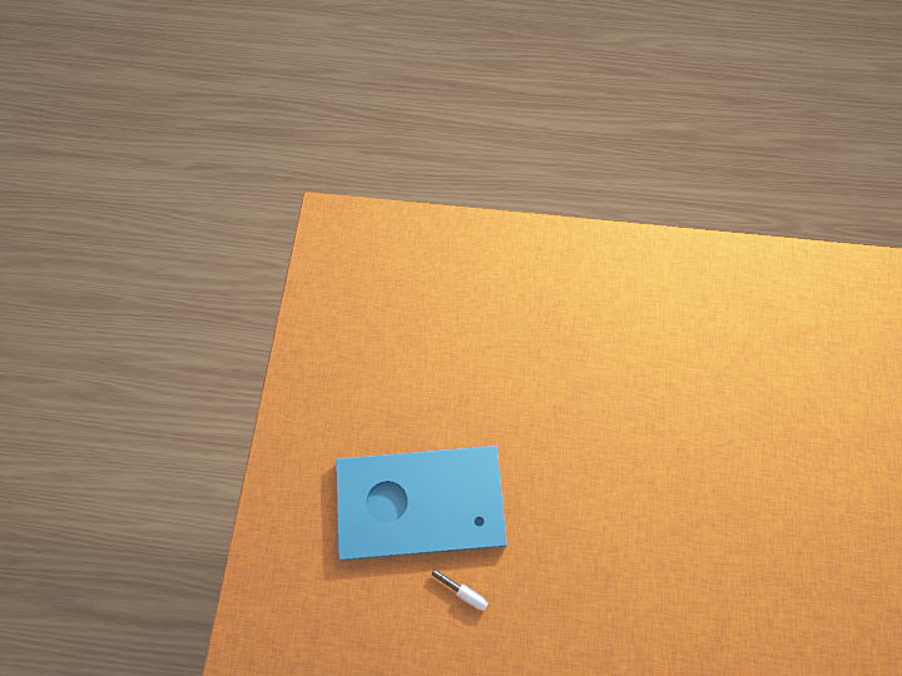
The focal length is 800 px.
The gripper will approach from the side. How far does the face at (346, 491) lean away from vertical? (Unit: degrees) 90°.
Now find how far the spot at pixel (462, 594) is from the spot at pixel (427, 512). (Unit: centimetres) 8 cm.
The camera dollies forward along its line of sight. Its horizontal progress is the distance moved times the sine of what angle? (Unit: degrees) 21°.
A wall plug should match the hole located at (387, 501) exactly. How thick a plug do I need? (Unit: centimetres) 4 cm.
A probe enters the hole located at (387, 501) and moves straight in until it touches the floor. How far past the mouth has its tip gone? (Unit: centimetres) 1 cm.
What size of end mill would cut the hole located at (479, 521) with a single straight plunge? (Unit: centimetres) 1 cm.
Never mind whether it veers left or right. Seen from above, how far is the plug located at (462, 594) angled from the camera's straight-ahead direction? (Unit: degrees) 55°.
